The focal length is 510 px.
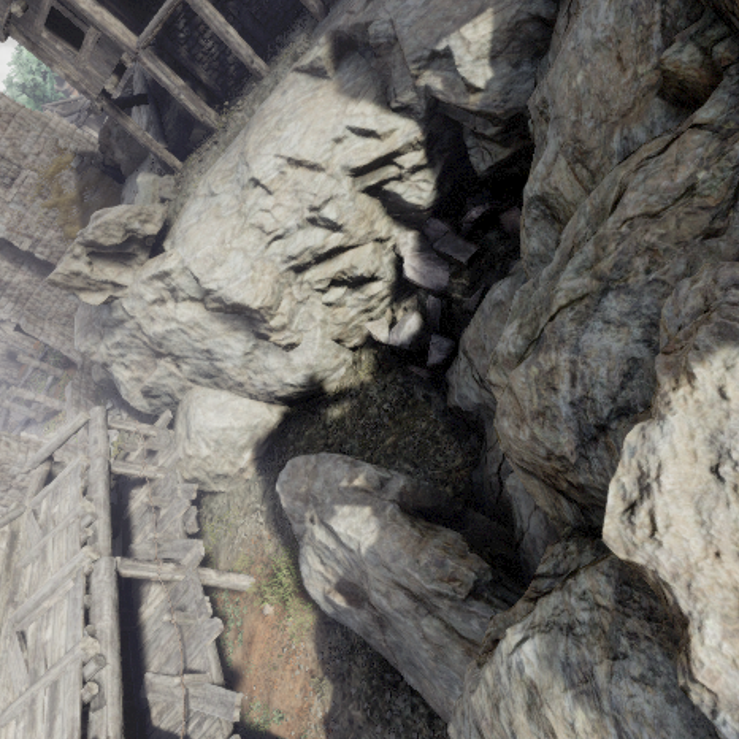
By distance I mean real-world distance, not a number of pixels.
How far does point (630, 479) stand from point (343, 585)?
8.62m

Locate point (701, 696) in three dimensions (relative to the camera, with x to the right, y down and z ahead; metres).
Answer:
(1.46, 1.44, 2.42)

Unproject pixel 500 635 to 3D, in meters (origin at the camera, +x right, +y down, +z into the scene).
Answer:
(1.12, 2.29, 4.59)

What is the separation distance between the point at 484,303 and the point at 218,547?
11727 millimetres

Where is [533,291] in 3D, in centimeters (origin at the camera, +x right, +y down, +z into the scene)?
(181, -89, 573)

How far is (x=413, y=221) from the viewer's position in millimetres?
13533

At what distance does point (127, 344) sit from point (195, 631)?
9713 millimetres

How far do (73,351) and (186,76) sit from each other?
1909 cm

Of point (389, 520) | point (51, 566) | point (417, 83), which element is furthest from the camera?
point (51, 566)

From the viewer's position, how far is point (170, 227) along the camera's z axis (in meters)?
15.4

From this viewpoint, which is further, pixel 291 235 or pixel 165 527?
pixel 165 527

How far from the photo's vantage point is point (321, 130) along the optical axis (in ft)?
41.4

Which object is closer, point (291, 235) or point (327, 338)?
point (291, 235)

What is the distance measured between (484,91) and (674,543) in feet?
33.7

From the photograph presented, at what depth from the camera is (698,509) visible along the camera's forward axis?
8.79 ft

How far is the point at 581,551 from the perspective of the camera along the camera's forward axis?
4626 mm

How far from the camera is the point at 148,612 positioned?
1339cm

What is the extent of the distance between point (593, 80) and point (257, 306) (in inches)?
362

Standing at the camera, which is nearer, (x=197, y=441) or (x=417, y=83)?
(x=417, y=83)

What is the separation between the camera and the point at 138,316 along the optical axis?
1570 cm

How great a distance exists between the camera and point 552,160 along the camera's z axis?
23.7 feet

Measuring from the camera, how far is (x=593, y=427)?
4.37 m

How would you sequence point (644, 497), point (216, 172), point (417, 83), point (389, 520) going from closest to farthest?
point (644, 497) < point (389, 520) < point (417, 83) < point (216, 172)
